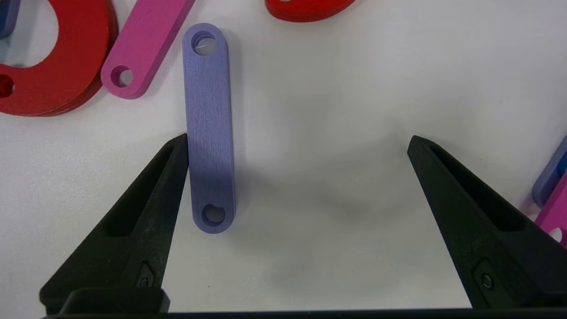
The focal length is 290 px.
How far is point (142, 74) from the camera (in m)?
0.117
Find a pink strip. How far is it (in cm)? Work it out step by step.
Location: (156, 18)
Endpoints: (122, 30), (165, 53)
Span in the image = √((165 − 122)² + (53 − 30)²) = 49 px
Physical span ≈ 1.9 cm
Distance from the camera = focal length × physical span / span in the image = 290 × 1.9 / 49 = 11.2 cm
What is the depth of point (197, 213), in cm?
12.2
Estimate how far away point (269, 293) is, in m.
0.128
